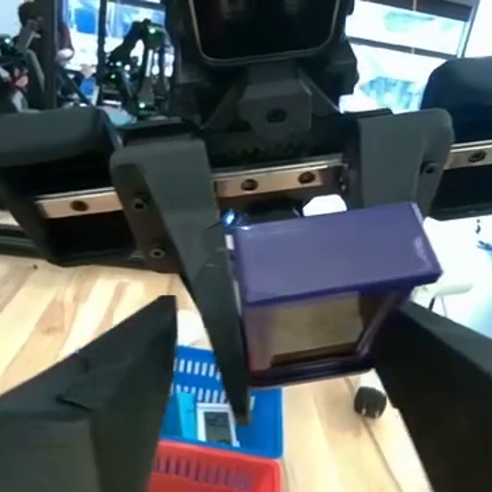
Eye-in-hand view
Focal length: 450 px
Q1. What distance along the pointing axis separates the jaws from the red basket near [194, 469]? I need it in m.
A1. The red basket near [194, 469] is 0.138 metres ahead.

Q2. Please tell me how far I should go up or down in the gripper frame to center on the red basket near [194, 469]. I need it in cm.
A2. It's 20.1 centimetres down.

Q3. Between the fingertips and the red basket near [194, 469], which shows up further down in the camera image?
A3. The red basket near [194, 469] is further down in the camera image.

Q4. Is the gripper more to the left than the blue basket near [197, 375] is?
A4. No

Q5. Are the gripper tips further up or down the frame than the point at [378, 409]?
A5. In the frame, the gripper tips appear further up.

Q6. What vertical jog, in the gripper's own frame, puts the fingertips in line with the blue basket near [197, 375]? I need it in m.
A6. Shift 0.210 metres down.

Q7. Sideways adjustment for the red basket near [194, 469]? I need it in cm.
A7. It comes to 4.4 centimetres left.

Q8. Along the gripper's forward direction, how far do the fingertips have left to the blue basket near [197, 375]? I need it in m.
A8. It's 0.255 metres.

